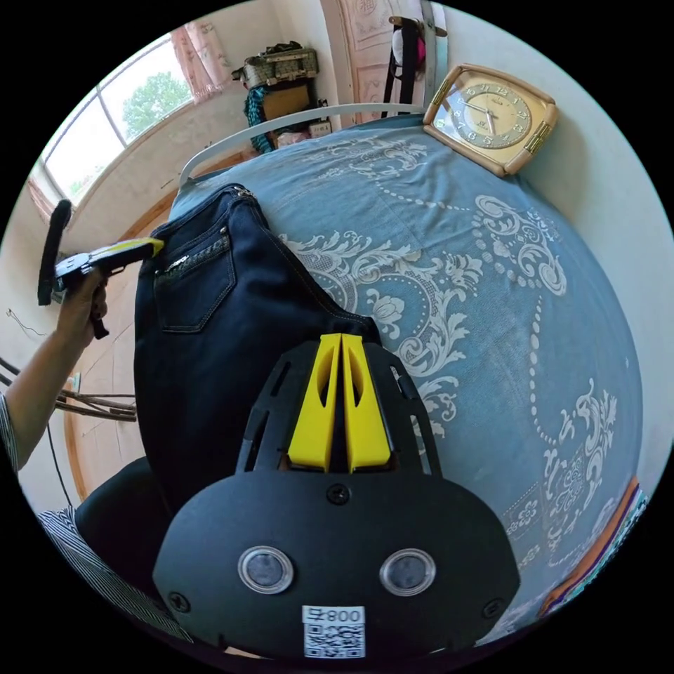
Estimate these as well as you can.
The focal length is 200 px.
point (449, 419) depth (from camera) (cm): 30
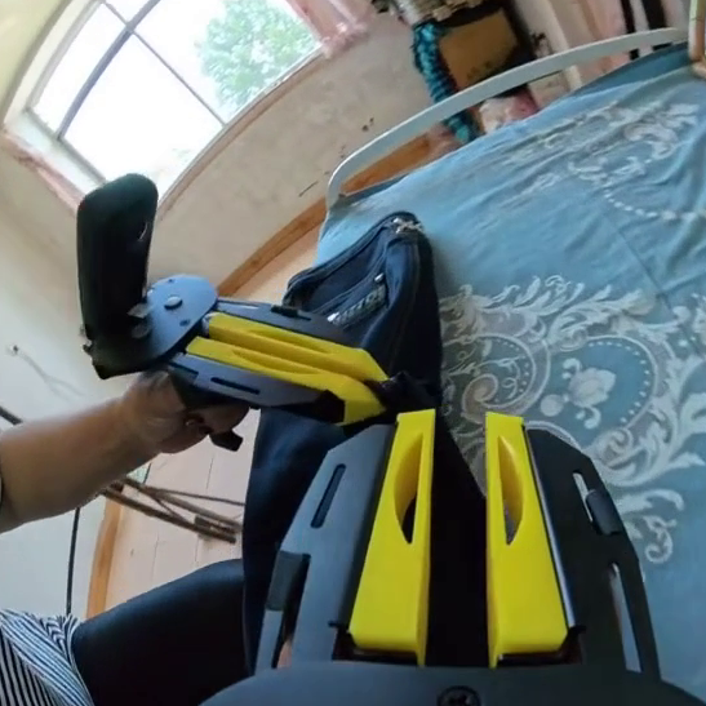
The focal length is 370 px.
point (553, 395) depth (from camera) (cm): 42
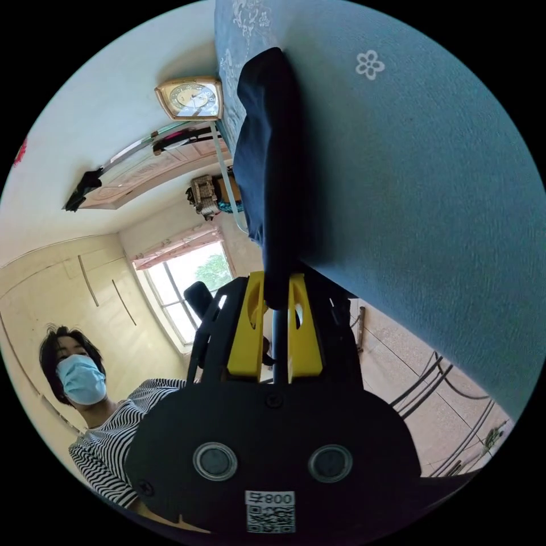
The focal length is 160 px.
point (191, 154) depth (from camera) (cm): 231
